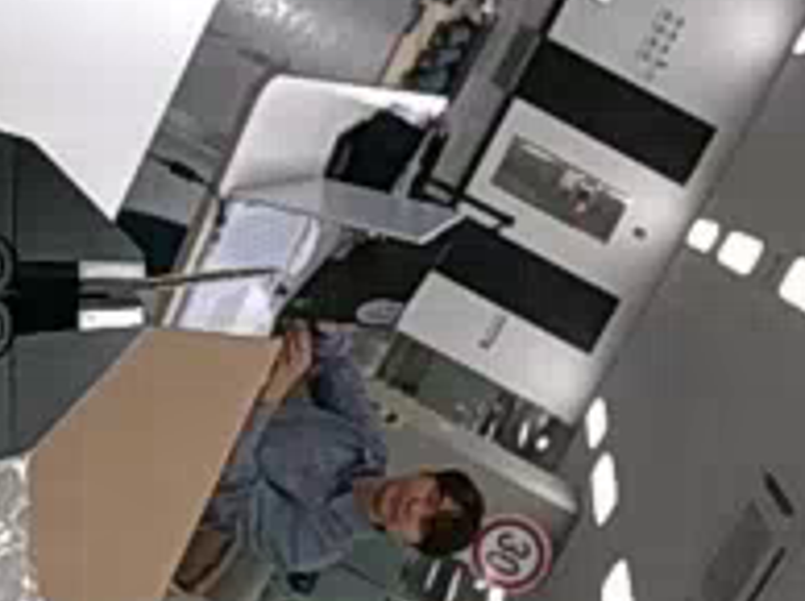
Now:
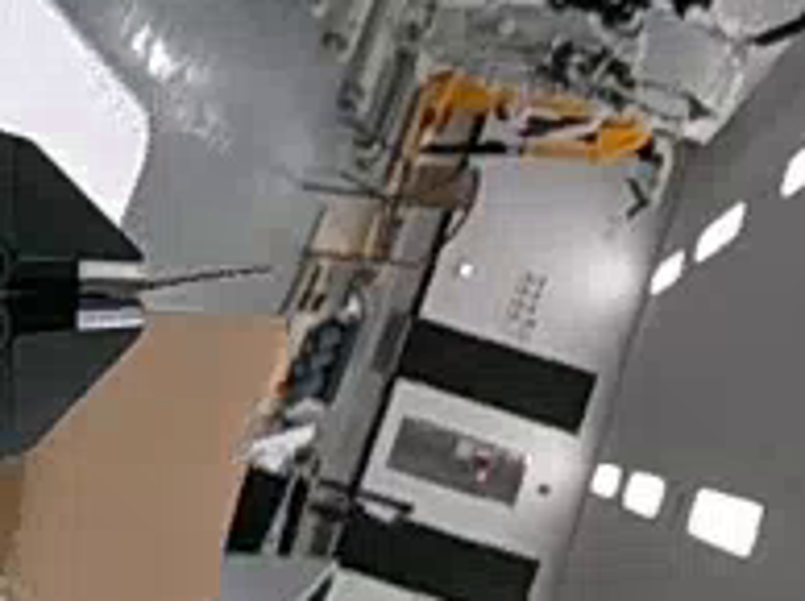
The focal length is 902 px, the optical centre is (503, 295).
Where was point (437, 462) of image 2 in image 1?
[540, 187]
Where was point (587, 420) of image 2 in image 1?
[697, 173]
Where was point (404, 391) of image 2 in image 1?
[519, 111]
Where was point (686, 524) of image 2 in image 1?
[778, 287]
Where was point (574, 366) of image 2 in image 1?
[695, 117]
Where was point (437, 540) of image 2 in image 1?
[528, 260]
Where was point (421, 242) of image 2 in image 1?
out of view
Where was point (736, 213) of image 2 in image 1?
out of view
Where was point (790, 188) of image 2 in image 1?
out of view
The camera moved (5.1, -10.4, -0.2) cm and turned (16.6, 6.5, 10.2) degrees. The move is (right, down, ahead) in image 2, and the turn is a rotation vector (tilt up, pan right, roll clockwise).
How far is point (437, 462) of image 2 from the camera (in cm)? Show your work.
In image 1: (540, 187)
Lens distortion: small
Without the rotation = (540, 187) rotated by (-16.6, -6.5, -10.2) degrees = (441, 454)
Parallax in y = 454 - 462 = -8 px, too small to triangulate
Estimated depth: about 1014.5 cm
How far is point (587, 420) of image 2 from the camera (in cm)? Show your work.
In image 1: (697, 173)
Lens distortion: small
Without the rotation = (697, 173) rotated by (-16.6, -6.5, -10.2) degrees = (591, 412)
Parallax in y = 412 - 420 = -8 px, too small to triangulate
Estimated depth: about 1012.3 cm
